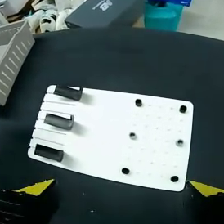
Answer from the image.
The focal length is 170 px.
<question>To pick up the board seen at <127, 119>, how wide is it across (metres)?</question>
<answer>Around 0.158 metres, I'd say.</answer>
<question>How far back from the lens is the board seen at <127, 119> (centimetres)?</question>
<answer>Roughly 30.3 centimetres.</answer>
